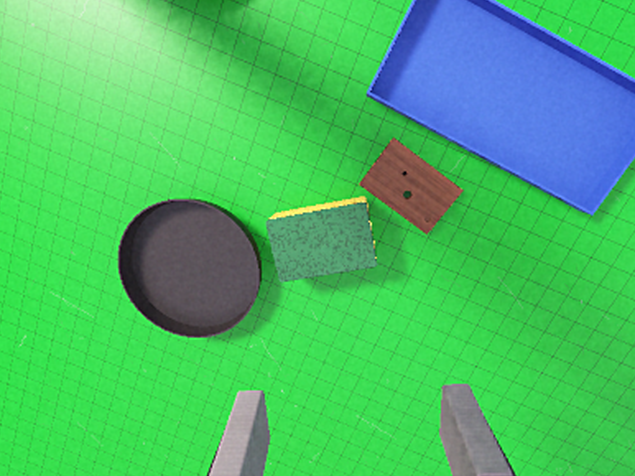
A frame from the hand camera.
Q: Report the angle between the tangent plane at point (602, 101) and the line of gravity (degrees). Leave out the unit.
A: 90
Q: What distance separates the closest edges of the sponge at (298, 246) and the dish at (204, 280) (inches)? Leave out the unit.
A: 0.8
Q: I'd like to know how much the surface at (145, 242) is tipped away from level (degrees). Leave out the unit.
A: 0
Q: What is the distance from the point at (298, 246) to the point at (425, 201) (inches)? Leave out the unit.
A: 4.8
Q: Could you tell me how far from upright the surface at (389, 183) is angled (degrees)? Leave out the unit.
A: 90
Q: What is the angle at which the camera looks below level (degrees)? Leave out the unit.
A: 75
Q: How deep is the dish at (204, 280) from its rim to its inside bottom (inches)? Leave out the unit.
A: 0.7
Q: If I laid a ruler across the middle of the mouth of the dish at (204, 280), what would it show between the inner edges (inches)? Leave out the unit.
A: 5.5
